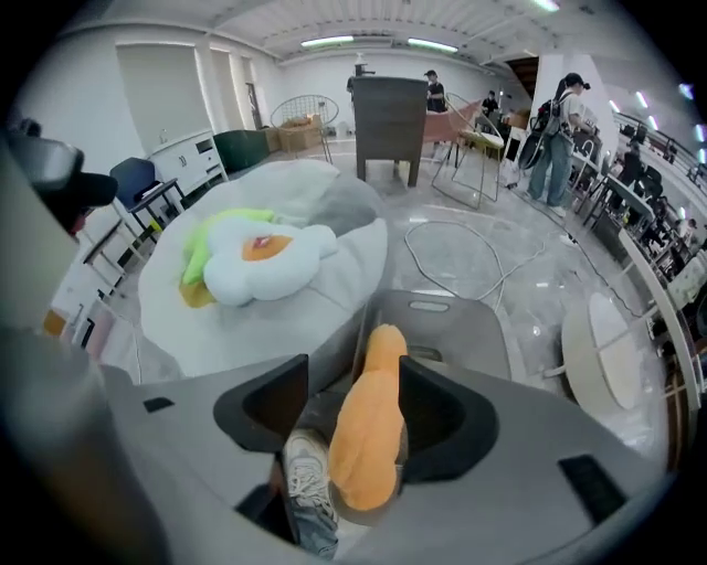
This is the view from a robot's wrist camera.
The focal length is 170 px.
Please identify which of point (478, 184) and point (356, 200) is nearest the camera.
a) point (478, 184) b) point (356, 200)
b
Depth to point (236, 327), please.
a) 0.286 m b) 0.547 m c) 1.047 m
a
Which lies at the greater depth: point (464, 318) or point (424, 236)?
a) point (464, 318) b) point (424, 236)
b
